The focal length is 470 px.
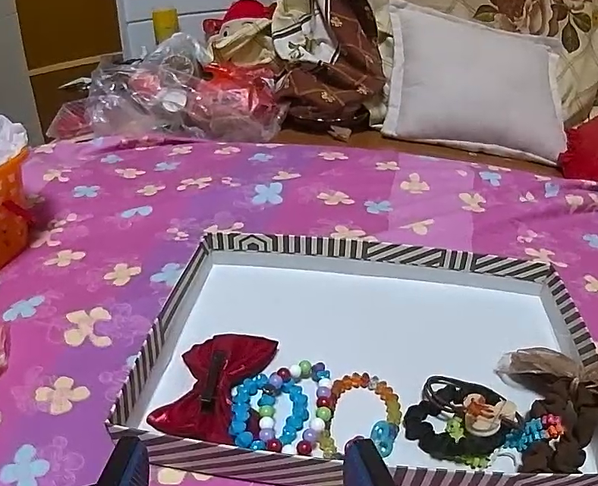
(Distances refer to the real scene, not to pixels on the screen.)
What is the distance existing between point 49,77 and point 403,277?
1.26 metres

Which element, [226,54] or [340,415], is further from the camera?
[226,54]

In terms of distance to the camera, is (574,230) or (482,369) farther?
(574,230)

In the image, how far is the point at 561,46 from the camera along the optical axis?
953 millimetres

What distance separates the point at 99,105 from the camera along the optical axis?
2.607 ft

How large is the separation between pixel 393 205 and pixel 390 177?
7.9cm

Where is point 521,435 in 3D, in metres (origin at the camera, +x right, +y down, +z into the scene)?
(0.150, 0.117, 0.262)

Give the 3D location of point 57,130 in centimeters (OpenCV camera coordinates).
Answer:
(-51.3, -26.9, 91.2)

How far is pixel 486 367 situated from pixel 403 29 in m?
0.89

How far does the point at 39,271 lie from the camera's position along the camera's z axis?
0.45 metres

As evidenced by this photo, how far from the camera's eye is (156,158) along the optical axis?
74.0 centimetres

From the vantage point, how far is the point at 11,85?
4.048ft

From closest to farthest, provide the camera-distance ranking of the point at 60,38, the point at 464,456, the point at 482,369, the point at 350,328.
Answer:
the point at 464,456, the point at 482,369, the point at 350,328, the point at 60,38

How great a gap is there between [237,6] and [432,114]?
0.54 metres

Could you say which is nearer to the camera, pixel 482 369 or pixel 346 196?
pixel 482 369

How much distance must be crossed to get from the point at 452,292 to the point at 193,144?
0.55 metres

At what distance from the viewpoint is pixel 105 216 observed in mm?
553

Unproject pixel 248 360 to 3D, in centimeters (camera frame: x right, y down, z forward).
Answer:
(-3.5, 8.2, 31.7)

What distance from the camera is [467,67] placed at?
0.93 metres

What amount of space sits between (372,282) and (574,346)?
18.9 centimetres

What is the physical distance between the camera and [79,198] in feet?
1.95

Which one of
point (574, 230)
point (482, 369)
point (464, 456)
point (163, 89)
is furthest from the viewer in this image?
point (163, 89)

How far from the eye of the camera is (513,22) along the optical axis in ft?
3.17
